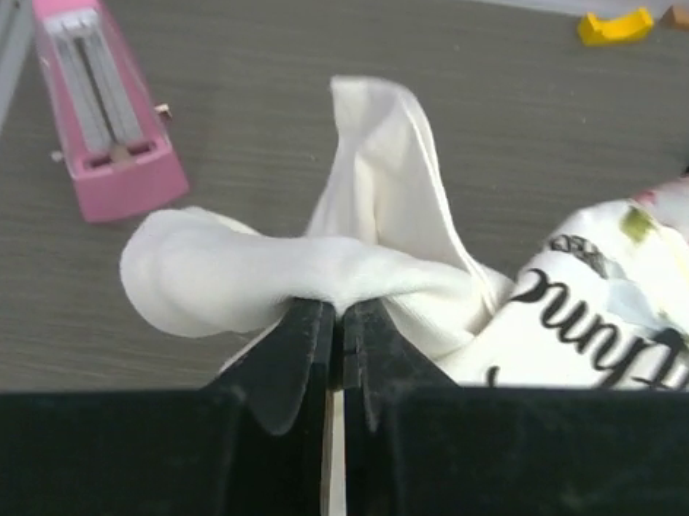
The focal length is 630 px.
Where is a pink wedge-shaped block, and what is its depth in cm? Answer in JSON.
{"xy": [105, 101], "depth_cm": 44.9}
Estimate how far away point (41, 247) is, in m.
0.523
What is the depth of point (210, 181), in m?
0.569
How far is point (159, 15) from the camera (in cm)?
64.3
